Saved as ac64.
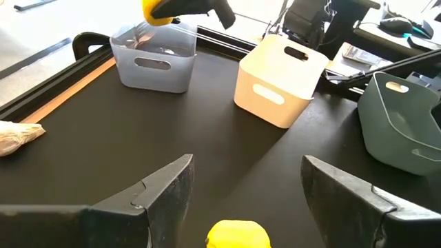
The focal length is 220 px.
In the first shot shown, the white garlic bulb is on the left.
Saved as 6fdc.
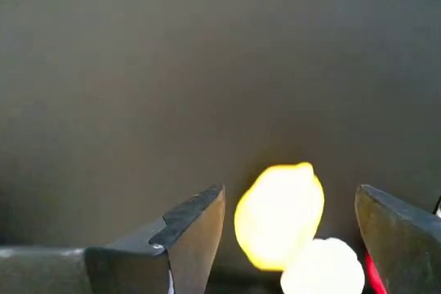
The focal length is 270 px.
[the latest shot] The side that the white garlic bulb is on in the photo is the right.
